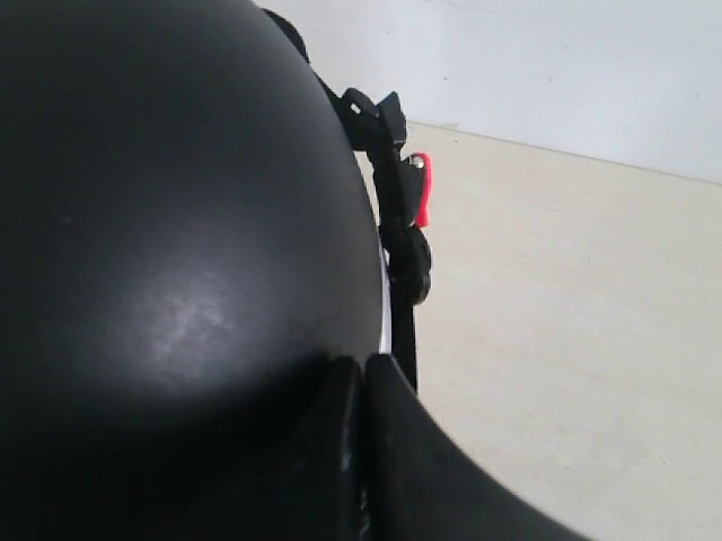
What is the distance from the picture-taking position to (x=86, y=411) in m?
0.08

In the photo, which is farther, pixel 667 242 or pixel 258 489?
pixel 667 242

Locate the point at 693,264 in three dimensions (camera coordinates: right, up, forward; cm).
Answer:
(32.3, -1.8, 54.3)

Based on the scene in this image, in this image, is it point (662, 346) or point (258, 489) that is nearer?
point (258, 489)

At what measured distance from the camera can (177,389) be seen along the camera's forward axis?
92mm

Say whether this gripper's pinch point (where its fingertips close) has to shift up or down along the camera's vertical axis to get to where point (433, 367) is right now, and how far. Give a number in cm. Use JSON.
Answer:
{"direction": "down", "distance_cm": 7.3}

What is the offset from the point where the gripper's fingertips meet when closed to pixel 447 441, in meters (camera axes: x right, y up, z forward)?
(0.011, 0.005, -0.037)

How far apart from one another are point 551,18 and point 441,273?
25.1 centimetres

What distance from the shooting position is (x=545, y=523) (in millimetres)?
62

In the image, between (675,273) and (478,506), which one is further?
(675,273)

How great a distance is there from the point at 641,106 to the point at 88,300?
0.58 meters

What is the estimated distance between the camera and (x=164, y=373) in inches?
3.58

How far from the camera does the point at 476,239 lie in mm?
565

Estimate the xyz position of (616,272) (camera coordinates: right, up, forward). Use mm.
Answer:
(248, -25, 540)

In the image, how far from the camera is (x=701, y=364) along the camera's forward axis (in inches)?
19.13

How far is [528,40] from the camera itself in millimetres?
525

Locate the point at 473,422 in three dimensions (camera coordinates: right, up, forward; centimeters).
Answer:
(9.4, -14.5, 46.1)

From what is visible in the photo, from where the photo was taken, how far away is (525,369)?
19.15 inches

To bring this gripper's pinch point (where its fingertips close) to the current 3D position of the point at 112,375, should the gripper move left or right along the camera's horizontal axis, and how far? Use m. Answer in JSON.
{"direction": "left", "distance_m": 0.039}

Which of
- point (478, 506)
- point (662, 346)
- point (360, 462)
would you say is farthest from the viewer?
point (662, 346)

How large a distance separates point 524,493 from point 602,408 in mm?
100

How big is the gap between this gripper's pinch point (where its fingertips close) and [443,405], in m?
0.37

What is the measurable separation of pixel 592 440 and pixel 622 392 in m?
0.05

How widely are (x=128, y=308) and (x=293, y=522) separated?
0.04 meters

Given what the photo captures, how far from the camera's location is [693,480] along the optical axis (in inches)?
17.03

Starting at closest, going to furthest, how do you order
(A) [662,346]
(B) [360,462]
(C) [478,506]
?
(C) [478,506] < (B) [360,462] < (A) [662,346]

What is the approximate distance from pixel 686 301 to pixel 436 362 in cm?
24.3
